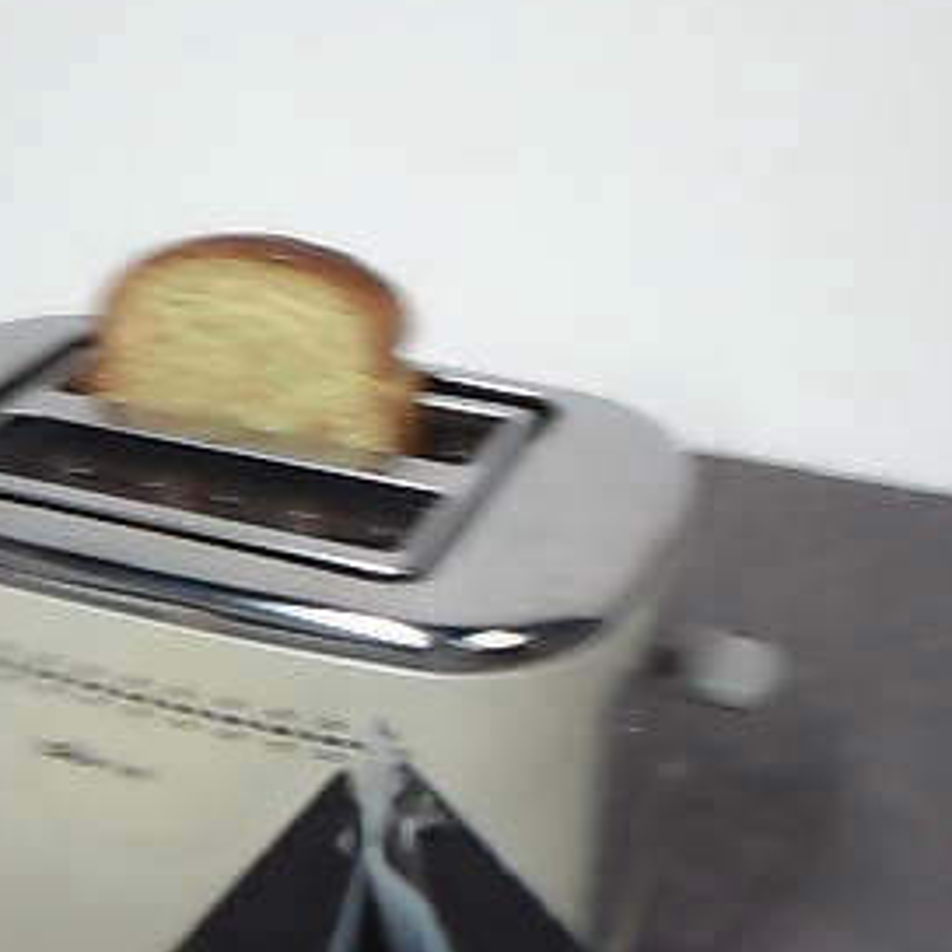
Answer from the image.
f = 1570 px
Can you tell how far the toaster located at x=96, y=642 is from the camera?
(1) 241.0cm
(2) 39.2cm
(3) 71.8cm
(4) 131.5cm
2
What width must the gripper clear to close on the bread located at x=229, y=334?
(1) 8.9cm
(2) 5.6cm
2
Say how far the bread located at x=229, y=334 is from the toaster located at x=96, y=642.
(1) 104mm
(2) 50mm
1
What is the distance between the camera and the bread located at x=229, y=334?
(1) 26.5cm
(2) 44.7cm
2
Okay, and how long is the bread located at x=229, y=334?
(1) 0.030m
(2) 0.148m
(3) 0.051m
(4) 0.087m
4
